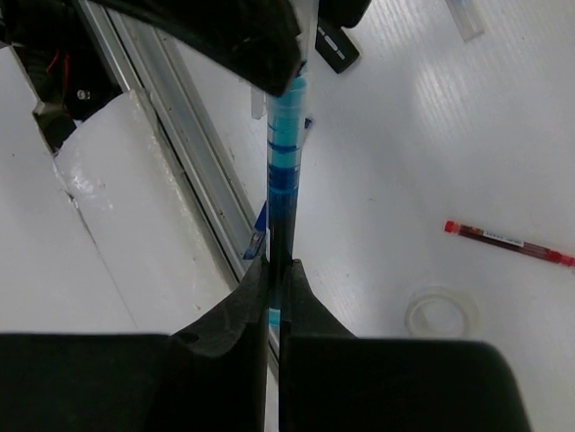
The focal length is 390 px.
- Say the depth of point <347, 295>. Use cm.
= 35.9
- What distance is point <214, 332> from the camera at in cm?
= 7.8
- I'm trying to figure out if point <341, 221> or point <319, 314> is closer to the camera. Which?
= point <319, 314>
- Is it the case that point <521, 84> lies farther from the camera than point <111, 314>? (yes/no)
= no
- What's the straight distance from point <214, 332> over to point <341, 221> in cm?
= 27.7
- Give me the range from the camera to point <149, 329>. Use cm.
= 45.2
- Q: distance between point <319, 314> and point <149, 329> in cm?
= 41.6
